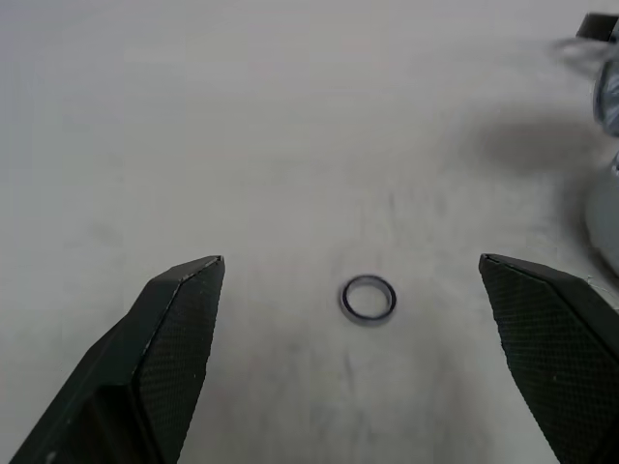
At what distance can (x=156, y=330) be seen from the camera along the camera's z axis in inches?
2.49

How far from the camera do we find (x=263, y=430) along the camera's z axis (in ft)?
0.350

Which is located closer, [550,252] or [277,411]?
[277,411]

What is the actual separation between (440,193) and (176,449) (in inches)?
5.68

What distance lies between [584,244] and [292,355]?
126 millimetres

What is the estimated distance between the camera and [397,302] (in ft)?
0.442

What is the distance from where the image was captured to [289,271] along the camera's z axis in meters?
0.144

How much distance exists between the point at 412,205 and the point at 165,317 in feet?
0.411

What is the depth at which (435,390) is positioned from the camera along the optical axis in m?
0.114

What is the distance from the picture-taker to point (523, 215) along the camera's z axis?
0.163 metres

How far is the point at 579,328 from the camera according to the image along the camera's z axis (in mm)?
64

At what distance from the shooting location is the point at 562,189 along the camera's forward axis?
0.173m

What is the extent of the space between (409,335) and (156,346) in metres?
0.088

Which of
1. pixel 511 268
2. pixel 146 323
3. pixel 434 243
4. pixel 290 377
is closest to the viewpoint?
pixel 146 323

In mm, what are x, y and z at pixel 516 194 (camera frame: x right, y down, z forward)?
(93, -18, 171)

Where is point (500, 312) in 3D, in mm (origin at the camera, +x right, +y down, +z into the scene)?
(46, 19, 93)

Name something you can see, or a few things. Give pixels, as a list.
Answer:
- tiny black ring (368,297)

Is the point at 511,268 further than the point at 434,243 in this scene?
No
